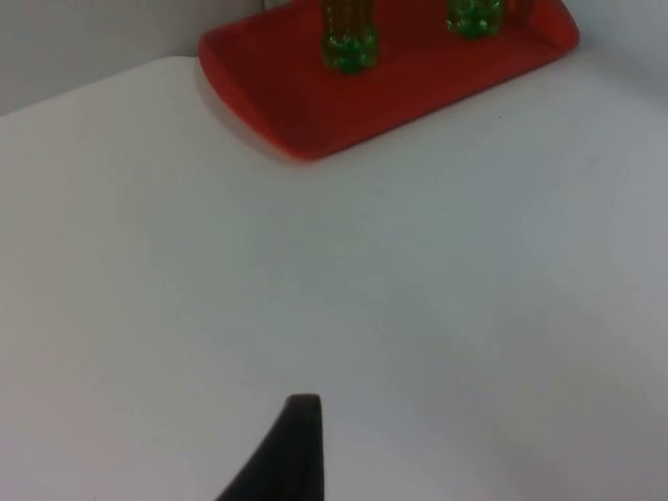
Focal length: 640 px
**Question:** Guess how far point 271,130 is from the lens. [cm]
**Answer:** 60.4 cm, roughly.

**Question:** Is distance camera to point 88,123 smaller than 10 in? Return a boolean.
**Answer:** False

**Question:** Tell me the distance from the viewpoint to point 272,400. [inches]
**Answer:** It's about 17.6 in away.

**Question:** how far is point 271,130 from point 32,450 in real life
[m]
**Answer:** That's roughly 0.334 m.

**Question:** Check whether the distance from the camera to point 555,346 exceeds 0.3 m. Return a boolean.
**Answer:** True

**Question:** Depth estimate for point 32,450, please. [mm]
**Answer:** Looks like 435 mm.

